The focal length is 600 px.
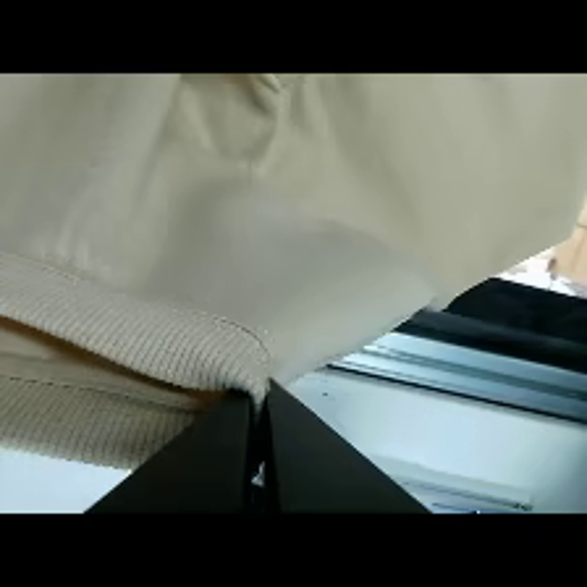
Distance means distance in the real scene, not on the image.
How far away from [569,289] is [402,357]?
135mm

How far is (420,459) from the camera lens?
19.42 inches

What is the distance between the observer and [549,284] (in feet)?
1.504

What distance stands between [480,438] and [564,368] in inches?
3.38

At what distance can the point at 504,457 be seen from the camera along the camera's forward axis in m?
0.494

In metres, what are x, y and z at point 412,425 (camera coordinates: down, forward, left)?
(0.082, 0.486, -0.128)

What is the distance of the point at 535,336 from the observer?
471 millimetres

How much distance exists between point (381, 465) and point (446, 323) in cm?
12.8

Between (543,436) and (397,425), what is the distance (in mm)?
120

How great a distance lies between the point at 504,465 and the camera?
0.495 meters

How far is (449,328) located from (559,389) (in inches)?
4.08

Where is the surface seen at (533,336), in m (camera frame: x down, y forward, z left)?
(0.009, 0.471, -0.219)

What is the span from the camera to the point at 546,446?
1.615ft

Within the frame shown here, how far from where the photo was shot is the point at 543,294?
0.462m

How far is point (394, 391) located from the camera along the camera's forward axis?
1.574ft

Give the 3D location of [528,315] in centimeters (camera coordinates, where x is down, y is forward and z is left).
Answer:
(-0.7, 46.7, -21.3)

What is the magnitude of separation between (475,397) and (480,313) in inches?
2.71

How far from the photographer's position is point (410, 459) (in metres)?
0.493
